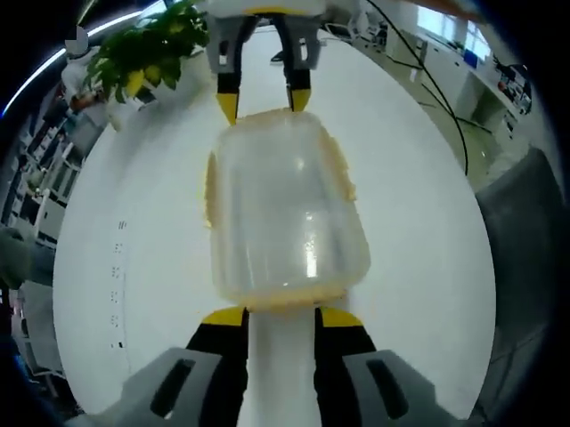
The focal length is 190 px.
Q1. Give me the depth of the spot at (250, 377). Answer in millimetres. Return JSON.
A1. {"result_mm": 146}

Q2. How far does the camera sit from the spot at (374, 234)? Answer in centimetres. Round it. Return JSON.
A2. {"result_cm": 19}

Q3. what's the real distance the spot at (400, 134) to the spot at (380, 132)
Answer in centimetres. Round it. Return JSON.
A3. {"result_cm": 4}

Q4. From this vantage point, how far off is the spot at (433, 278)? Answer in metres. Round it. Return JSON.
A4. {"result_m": 0.16}

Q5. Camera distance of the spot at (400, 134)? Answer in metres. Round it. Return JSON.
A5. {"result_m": 0.24}

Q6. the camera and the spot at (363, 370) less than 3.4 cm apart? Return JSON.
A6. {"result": false}

